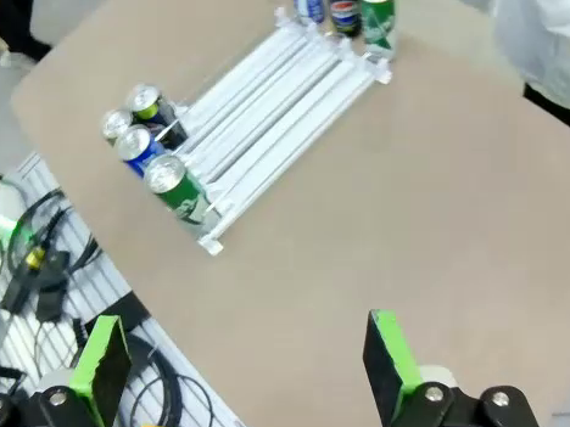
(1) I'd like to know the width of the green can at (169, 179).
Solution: 0.044 m
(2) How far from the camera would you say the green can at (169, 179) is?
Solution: 0.506 m
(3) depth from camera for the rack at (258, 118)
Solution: 0.680 m
